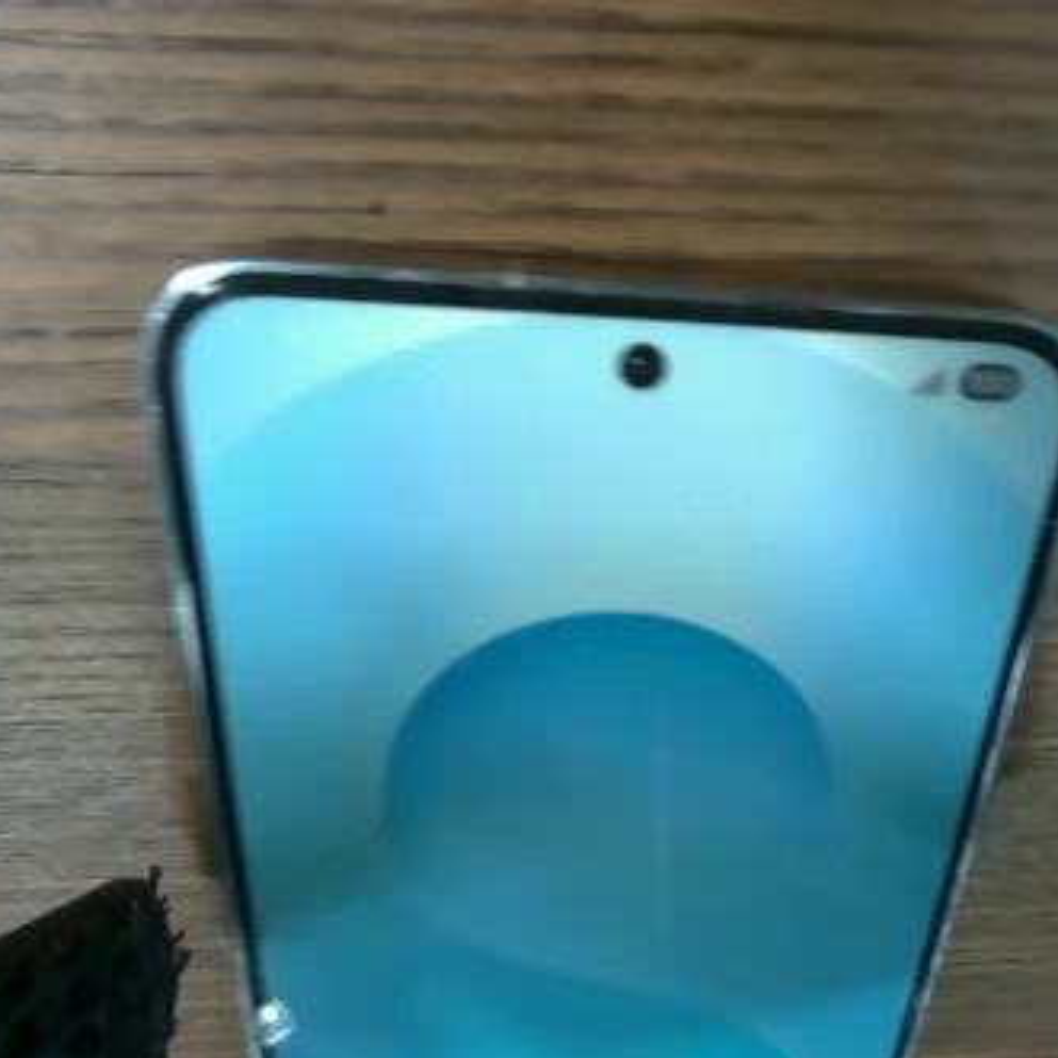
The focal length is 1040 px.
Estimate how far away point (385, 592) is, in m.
0.083
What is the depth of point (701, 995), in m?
0.108
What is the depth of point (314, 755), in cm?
9.0
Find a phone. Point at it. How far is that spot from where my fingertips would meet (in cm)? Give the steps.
Where the fingertips would meet: at (665, 946), depth ≈ 9.5 cm
Phone: at (621, 532), depth ≈ 8.2 cm
Forward = object depth - fingertip depth = 8.2 - 9.5 = -1.3 cm
Right of the fingertips ≈ -0.3 cm
Down from the fingertips ≈ -3.7 cm
Total distance = sqrt(forward^2 + right^2 + down^2) = sqrt((-1.3)^2 + (-0.3)^2 + (-3.7)^2) = 3.9 cm
